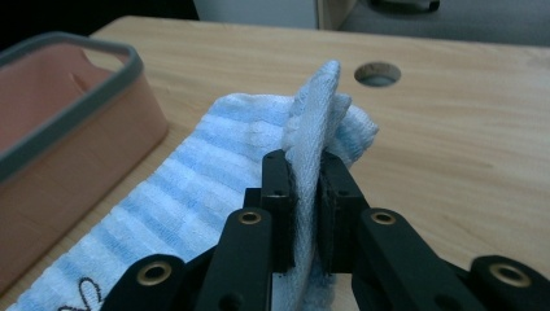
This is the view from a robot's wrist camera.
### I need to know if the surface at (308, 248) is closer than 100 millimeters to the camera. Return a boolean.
True

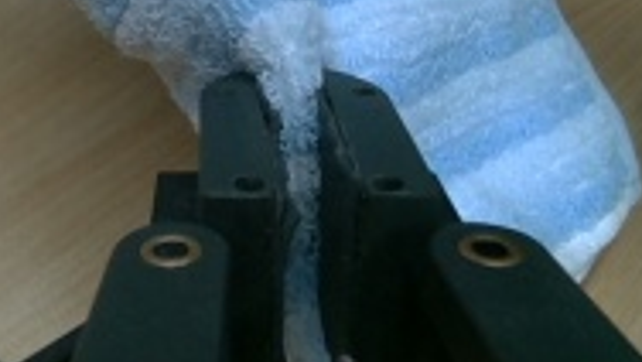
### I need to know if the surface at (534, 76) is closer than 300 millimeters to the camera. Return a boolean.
True

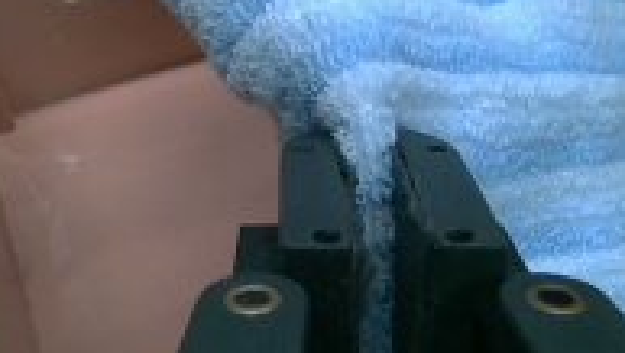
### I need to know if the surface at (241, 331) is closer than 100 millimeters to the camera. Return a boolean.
True

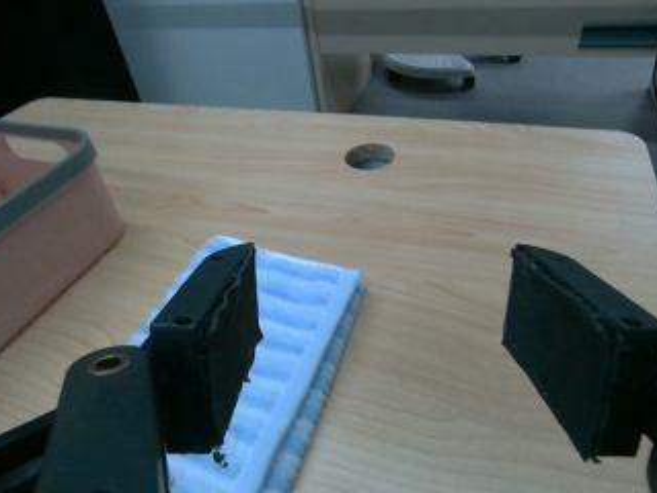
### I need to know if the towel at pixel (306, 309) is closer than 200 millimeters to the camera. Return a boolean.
False

